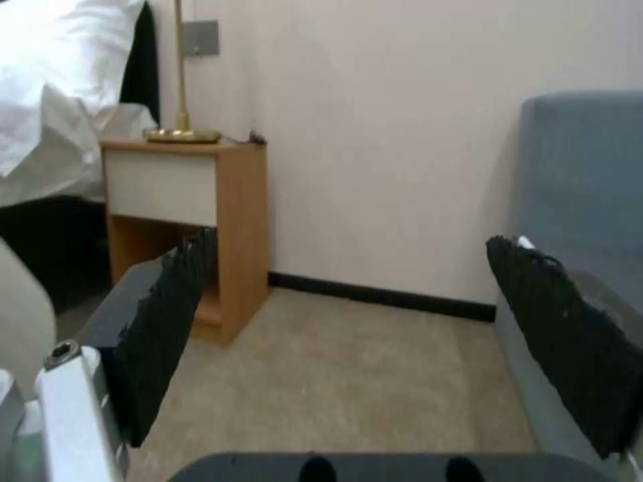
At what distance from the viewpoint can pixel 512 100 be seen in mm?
1002

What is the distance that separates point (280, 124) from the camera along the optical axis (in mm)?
1212

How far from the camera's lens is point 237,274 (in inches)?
39.61

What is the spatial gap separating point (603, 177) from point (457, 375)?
0.531 m

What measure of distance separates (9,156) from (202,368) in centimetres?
56.3

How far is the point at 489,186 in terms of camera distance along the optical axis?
3.484 ft

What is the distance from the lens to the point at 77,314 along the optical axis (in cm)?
110.4

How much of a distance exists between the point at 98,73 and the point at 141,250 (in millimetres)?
455

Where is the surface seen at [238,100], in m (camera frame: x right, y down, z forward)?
(-0.318, -0.411, 1.238)

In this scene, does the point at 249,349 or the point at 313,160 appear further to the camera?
the point at 313,160

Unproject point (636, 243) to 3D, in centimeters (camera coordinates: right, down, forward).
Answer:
(78.2, -0.1, 80.4)

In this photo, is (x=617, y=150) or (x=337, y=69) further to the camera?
(x=337, y=69)

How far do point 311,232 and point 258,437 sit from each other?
651mm

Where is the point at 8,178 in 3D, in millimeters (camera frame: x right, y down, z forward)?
(-685, -108, 710)

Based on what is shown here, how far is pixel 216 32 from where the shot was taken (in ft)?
3.990

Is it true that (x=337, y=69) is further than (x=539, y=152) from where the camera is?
Yes

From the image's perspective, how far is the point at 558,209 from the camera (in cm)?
85.9

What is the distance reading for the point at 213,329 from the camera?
3.206 feet

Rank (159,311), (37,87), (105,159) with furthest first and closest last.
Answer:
(105,159) → (37,87) → (159,311)

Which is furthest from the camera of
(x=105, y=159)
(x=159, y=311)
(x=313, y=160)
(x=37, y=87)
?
(x=313, y=160)

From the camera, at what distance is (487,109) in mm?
1026

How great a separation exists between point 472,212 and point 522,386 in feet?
1.546

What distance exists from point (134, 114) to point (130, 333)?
1.356 m
